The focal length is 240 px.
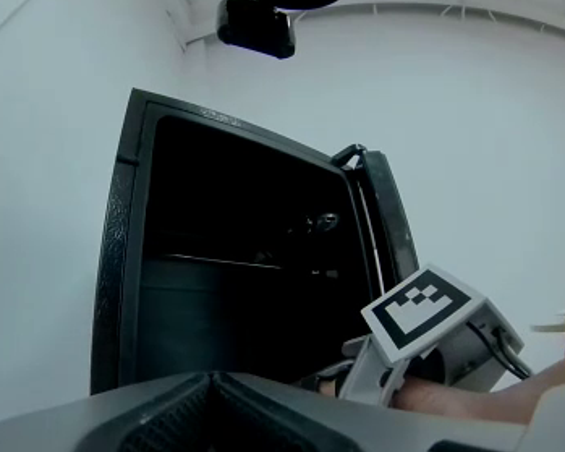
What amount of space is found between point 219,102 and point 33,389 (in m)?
1.614

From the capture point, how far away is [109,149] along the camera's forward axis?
0.624 metres

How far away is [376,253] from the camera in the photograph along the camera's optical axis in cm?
40.6

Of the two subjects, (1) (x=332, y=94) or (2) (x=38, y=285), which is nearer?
(2) (x=38, y=285)

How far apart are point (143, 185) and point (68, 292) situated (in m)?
0.476

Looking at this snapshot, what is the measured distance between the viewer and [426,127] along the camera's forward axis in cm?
123.0

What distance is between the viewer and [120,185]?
0.203 metres

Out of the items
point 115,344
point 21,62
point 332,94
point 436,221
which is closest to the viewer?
point 115,344

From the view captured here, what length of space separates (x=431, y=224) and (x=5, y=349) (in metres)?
1.460

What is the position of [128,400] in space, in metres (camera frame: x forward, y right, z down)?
(0.059, -0.050, 0.061)

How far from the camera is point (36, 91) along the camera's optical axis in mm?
363

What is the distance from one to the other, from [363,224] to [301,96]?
1190mm

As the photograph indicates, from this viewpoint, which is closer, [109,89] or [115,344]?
[115,344]

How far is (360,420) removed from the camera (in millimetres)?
64

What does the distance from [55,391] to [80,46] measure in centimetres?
97.7

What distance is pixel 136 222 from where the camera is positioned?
0.657 feet

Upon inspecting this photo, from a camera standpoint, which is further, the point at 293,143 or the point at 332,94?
the point at 332,94

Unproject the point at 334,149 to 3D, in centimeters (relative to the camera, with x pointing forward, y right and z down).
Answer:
(122.4, 26.1, -37.2)

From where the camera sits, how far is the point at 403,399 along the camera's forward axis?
5.06 inches

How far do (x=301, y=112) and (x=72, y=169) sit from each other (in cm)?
116.1

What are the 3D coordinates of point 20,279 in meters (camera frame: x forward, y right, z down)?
(0.308, -0.531, 0.098)

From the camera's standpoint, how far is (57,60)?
416 millimetres

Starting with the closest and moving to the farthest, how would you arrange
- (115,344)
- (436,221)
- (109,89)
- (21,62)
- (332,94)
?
(115,344)
(21,62)
(109,89)
(436,221)
(332,94)
